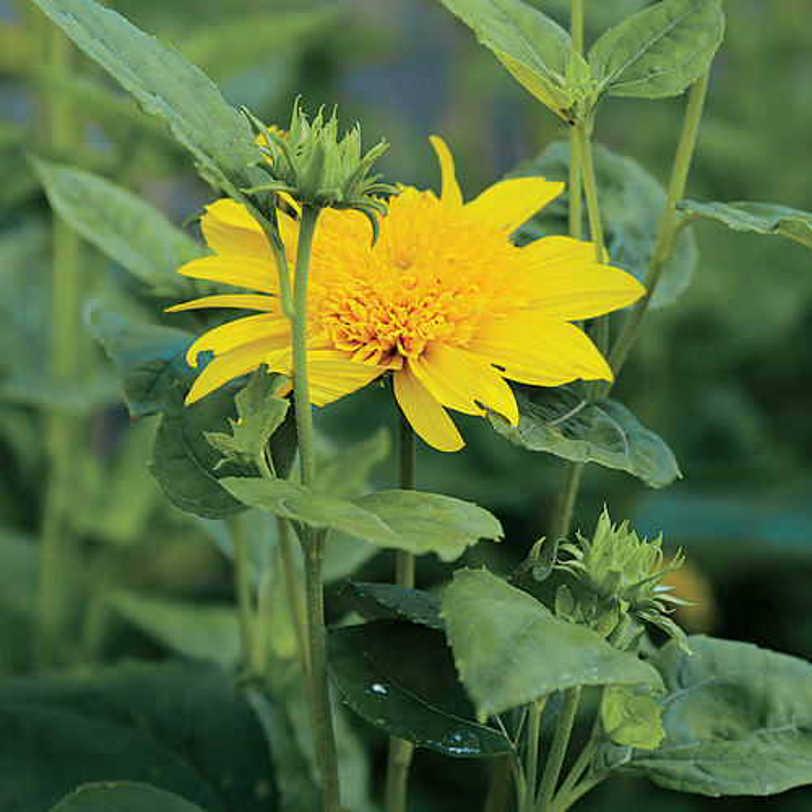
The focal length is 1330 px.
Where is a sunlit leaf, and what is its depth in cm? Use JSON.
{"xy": [525, 647], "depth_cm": 22.0}
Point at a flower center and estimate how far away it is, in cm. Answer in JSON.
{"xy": [410, 280], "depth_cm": 26.4}
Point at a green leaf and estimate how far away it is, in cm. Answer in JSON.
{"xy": [377, 517], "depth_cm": 23.2}
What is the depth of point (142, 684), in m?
0.349
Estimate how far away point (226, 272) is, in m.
0.270
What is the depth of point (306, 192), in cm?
23.0
